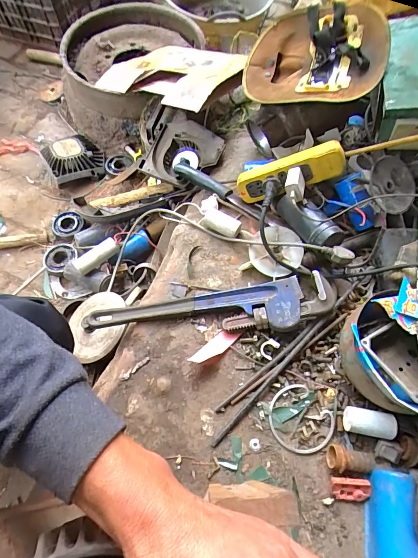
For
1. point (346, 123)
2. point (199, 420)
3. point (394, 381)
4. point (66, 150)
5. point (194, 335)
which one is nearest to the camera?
point (394, 381)

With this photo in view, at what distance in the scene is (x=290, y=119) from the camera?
25.46 inches

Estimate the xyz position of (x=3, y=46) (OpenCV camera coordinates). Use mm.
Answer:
(-854, -966, 1449)

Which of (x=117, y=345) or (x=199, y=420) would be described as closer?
(x=199, y=420)

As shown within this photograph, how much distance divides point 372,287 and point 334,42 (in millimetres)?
436

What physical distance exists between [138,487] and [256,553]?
0.076 meters

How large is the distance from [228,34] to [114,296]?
0.818 metres

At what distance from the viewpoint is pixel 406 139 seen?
0.559 m

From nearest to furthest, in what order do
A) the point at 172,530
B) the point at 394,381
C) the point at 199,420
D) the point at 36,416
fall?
the point at 172,530, the point at 36,416, the point at 394,381, the point at 199,420

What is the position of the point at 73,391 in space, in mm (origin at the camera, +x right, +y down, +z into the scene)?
(-93, 78, 244)

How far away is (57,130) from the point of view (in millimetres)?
1100

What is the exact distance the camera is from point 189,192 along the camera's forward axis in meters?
0.805

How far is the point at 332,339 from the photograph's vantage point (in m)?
0.589

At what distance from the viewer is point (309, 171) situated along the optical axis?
1.998 feet

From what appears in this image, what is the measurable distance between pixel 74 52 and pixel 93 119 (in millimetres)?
297

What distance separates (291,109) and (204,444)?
1.870ft

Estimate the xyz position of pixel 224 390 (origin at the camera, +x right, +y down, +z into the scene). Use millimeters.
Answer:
(25, 177, 561)

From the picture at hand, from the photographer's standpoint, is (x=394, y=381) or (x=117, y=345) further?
(x=117, y=345)

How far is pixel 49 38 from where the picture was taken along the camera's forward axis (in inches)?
54.33

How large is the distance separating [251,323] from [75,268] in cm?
40.5

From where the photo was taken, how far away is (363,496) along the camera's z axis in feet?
1.601

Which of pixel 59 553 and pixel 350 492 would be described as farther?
pixel 350 492

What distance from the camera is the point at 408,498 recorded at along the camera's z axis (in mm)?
453
